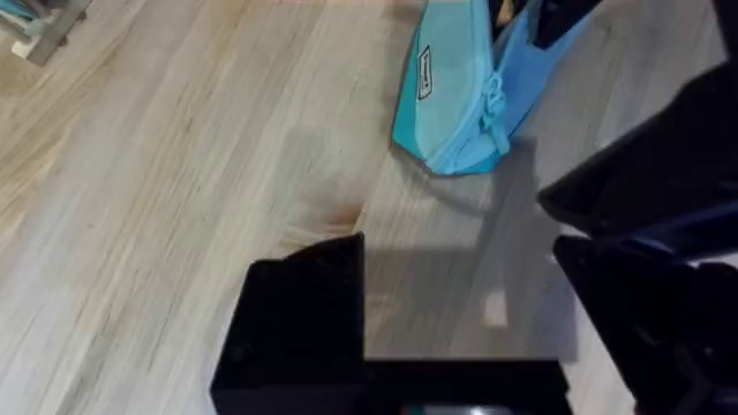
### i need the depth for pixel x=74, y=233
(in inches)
Estimated at 12.0 in.

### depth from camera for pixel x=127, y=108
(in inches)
I'd say 12.7 in.

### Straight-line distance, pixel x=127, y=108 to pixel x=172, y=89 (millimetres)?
Around 37 mm, point to point.

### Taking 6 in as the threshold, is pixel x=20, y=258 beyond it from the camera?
Yes.

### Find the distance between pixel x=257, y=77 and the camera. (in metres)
It's roughly 0.322 m from the lens.

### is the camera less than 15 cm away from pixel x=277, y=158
No.

